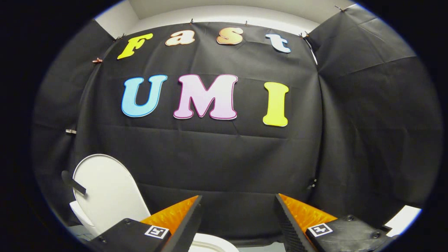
measured depth of point 234,57 (millimeters) = 840
point-to-point distance point 263,221–the cloth wall located at 236,160 (millimeters) = 510
lens-to-cloth wall located at 236,160 distance (millimeters) = 734
point 207,216 ↔ point 248,175 distance (millimeters) = 391
point 318,207 z-depth (millimeters) = 609
point 263,221 distance from lens (millimeters) = 676
point 249,76 depth (millimeters) = 817
